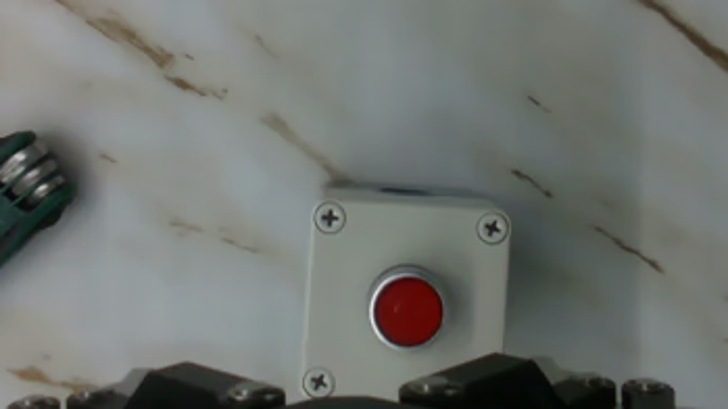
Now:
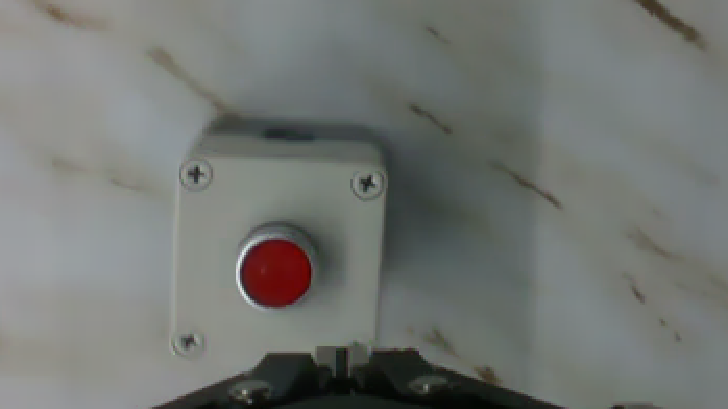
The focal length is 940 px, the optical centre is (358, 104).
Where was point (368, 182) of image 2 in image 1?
[492, 227]
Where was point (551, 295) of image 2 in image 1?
[655, 358]
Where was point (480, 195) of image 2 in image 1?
[583, 258]
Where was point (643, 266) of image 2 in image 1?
out of view
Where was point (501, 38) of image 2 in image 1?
[599, 107]
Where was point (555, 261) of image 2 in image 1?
[658, 324]
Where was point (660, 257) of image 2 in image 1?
out of view
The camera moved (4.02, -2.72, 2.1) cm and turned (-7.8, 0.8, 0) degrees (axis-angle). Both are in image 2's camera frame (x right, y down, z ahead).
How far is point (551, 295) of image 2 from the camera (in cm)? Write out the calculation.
Same point in image 1: (655, 358)
Lens distortion: small
Corrected for the turn = (655, 358) rotated by (7.8, -0.8, 0) degrees = (633, 224)
Shift in x = 633 - 551 = 82 px
Pixels from centre = 633 - 358 = 275 px
Depth = (focal length × move right - pixels from centre × move ahead) / shift = (940 × 4.02 - 275 × 2.1) / 82 = (3778.8 - 577.5) / 82 = 3201.3 / 82 = 39.0 cm
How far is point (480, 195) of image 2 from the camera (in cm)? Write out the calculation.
Same point in image 1: (583, 258)
Lens distortion: small
Corrected for the turn = (583, 258) rotated by (7.8, -0.8, 0) degrees = (566, 128)
Shift in x = 566 - 480 = 86 px
Pixels from centre = 566 - 358 = 208 px
Depth = (focal length × move right - pixels from centre × move ahead) / shift = (940 × 4.02 - 208 × 2.1) / 86 = (3778.8 - 436.8) / 86 = 3342 / 86 = 38.9 cm
